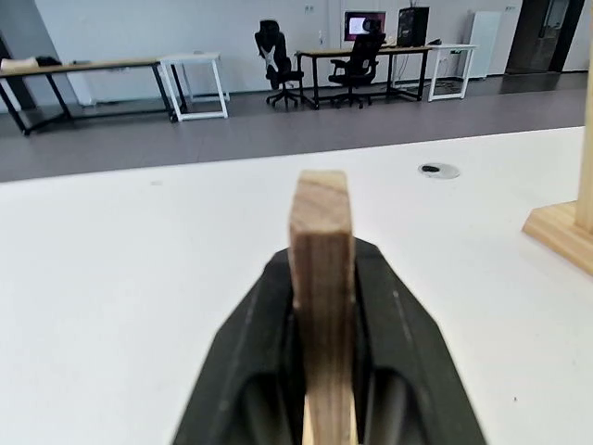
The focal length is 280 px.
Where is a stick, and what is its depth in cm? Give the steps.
Pixel: (321, 241)
Edge pixels: (293, 308), (352, 307)
Apparent size = √((352 - 293)² + (308 - 307)²) = 59 px
True size ≈ 1.3 cm
Depth = focal length × true size / apparent size = 280 × 1.3 / 59 = 6.2 cm
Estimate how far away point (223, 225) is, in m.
0.336
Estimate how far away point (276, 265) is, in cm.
7.6
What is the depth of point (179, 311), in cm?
23.3
